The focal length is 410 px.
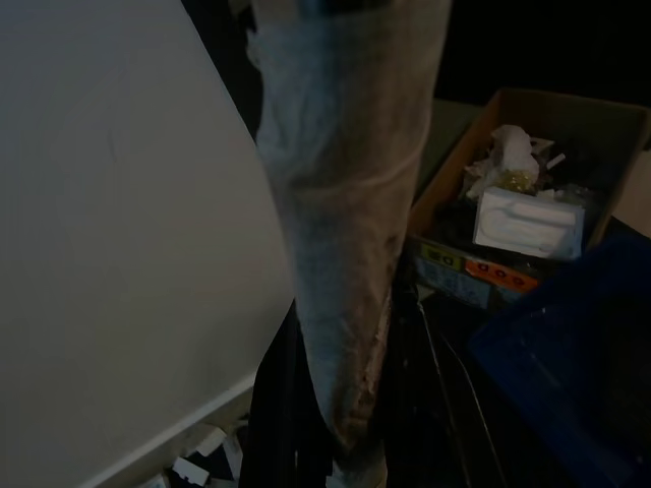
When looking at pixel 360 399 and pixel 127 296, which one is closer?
pixel 360 399

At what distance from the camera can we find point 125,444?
24.88 inches

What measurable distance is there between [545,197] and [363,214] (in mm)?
757

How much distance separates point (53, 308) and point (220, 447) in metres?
0.414

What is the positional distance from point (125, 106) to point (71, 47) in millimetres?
54

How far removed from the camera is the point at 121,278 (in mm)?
432

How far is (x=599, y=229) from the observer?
24.10 inches

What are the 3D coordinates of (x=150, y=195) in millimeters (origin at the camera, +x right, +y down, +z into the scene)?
(-170, -49, 390)

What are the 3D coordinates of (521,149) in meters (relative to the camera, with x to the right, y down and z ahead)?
(0.373, -0.183, 0.758)

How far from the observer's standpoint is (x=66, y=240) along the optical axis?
377mm

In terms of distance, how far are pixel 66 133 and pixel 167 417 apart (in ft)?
1.595

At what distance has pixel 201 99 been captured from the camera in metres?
0.353

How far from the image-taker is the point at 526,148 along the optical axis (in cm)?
76.3

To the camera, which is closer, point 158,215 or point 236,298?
point 158,215

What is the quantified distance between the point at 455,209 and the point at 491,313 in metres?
0.203

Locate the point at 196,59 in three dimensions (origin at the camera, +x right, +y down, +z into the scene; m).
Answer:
(-0.106, -0.155, 0.331)

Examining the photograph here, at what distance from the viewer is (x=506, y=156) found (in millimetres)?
754

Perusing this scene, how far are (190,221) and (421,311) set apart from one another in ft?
1.273

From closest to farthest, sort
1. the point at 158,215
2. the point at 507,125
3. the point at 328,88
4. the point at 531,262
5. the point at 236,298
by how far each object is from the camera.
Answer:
the point at 328,88
the point at 158,215
the point at 236,298
the point at 531,262
the point at 507,125

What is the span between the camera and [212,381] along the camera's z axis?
0.634 metres

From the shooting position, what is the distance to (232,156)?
405 mm

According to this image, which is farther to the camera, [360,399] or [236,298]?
[236,298]

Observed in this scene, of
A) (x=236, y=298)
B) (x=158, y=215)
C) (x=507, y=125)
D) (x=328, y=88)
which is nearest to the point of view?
(x=328, y=88)
